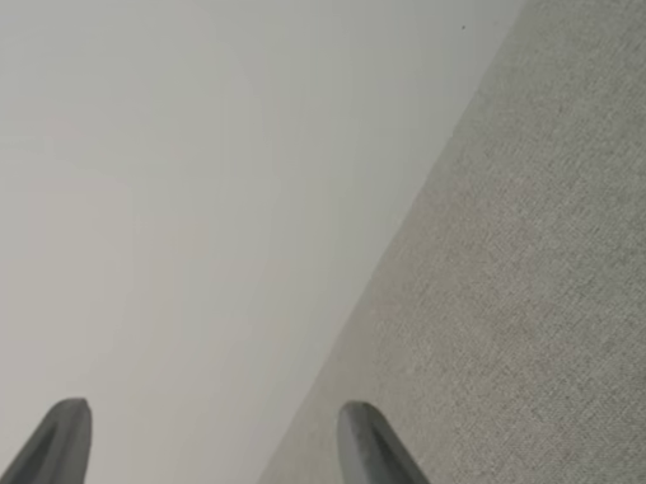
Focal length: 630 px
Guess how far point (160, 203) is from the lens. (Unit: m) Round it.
0.61
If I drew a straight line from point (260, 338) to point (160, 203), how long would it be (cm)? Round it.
19
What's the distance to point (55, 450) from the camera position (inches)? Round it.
3
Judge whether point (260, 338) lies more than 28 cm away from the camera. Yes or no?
yes
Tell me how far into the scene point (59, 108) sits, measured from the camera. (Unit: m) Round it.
0.56
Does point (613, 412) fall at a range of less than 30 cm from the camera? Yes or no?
yes
